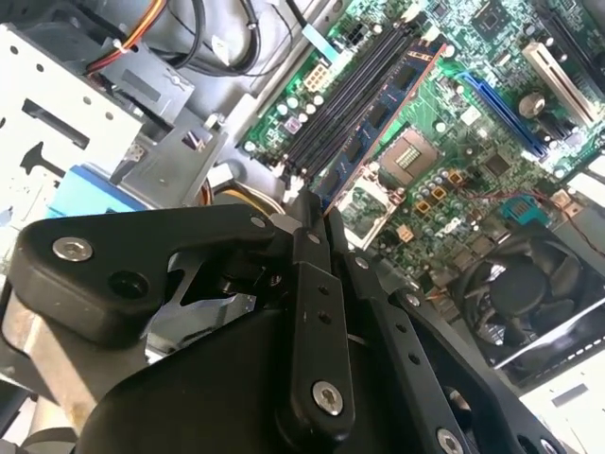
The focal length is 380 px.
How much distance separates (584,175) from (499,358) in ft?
0.628

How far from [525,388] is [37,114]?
1.056 feet

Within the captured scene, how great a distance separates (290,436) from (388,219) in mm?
312

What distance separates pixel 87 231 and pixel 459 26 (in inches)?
11.73

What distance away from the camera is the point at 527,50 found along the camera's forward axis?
277mm

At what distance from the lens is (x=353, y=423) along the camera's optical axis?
6.0cm

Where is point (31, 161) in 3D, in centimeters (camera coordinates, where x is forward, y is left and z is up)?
(17.2, 12.6, 3.0)

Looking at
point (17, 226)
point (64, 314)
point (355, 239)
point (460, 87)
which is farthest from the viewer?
point (355, 239)

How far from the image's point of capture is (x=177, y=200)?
0.673 ft

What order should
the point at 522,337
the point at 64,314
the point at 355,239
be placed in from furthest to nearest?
1. the point at 355,239
2. the point at 522,337
3. the point at 64,314

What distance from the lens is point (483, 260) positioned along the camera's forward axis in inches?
12.56

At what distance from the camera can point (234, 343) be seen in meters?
0.073

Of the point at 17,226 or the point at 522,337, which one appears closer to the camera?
the point at 17,226

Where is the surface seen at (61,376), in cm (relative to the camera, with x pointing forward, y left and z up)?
(6.2, 4.1, -2.5)

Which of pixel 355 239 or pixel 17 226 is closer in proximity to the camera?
pixel 17 226

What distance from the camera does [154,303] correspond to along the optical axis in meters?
0.068

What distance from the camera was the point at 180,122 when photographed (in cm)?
28.0

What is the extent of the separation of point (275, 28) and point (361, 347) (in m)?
0.271

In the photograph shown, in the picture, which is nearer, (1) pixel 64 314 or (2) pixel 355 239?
(1) pixel 64 314

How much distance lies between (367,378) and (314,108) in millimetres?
248

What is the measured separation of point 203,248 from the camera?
0.089m

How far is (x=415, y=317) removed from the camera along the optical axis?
0.344 ft

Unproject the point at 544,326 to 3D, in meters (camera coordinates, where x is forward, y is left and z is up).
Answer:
(0.245, -0.161, -0.066)
